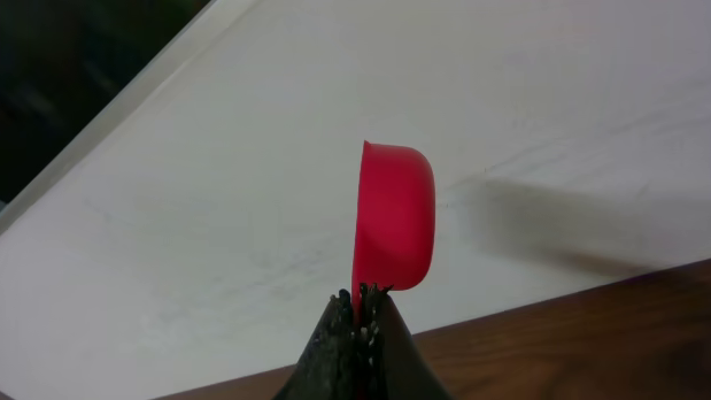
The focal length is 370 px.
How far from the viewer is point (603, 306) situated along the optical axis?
0.319 meters

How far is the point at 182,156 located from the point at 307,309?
0.716 ft

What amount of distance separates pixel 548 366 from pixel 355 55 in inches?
11.54

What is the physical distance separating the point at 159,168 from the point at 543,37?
345 mm

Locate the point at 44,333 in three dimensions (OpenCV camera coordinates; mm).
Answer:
(-510, 219, 604)

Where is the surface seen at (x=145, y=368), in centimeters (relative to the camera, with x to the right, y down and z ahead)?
(-34.2, 27.4, 60.2)

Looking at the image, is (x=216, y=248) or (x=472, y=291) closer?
(x=472, y=291)

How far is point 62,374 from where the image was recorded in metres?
0.682

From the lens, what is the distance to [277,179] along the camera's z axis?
34.1cm

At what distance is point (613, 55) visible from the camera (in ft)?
0.764

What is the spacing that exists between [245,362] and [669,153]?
1.753ft

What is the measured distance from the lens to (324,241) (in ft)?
1.218

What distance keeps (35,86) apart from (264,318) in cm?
135.4

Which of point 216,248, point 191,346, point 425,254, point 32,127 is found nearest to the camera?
point 425,254

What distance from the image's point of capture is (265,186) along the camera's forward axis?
348mm

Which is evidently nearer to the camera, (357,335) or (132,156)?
(357,335)

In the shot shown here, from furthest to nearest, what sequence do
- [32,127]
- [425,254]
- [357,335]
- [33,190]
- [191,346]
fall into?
1. [32,127]
2. [191,346]
3. [33,190]
4. [425,254]
5. [357,335]

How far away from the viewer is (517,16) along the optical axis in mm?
232

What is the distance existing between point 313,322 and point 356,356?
0.399 meters

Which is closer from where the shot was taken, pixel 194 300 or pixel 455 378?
pixel 455 378

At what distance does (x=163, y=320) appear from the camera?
1.671 feet

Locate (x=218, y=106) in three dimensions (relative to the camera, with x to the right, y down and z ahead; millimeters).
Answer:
(-115, -79, 311)

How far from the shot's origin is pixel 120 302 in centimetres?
50.8
